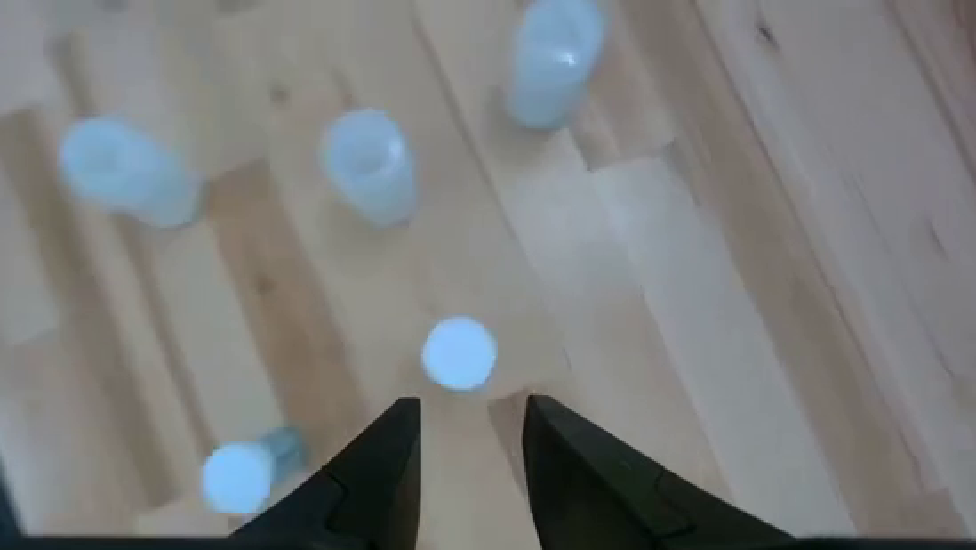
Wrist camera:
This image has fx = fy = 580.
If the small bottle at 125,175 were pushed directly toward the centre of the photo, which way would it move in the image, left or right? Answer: Right.
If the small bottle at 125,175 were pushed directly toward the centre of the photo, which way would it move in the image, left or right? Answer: Right.
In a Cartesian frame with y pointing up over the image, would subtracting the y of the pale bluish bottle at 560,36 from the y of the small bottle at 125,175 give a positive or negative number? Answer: Negative.
